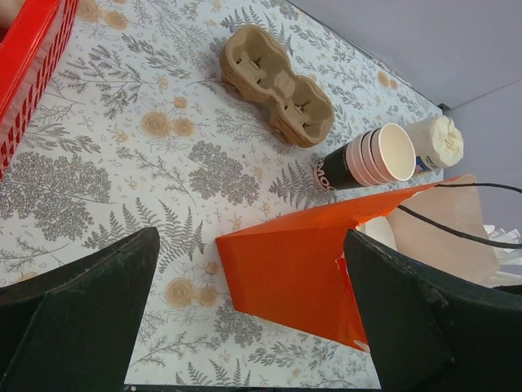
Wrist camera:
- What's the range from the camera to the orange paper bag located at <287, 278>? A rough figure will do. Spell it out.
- Three hundred thirty-seven millimetres.
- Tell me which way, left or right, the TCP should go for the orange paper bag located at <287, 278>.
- Right.
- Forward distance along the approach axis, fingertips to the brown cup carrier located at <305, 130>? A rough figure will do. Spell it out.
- Three hundred sixty-seven millimetres.
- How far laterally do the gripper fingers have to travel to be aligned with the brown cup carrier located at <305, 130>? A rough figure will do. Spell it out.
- Right by eighty-eight millimetres.
